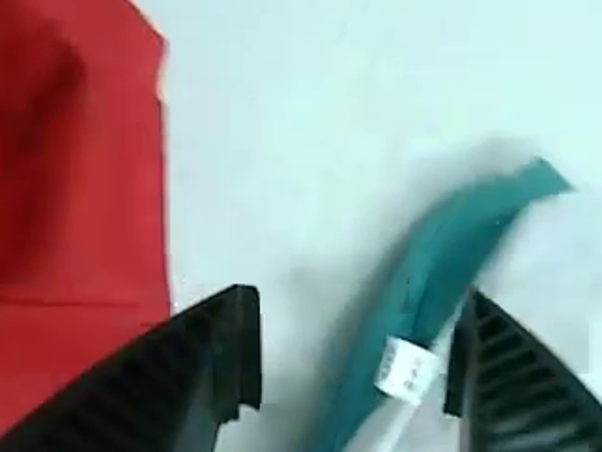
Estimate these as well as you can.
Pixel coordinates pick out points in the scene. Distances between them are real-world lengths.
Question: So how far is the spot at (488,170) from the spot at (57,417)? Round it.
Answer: 8 inches.

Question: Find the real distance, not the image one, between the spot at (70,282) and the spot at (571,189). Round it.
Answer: 6 inches.

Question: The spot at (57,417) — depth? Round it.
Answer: 4 inches.

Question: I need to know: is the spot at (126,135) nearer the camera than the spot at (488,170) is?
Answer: Yes.

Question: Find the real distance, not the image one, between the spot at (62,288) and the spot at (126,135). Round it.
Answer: 2 inches.

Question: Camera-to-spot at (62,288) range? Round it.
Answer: 9 inches.

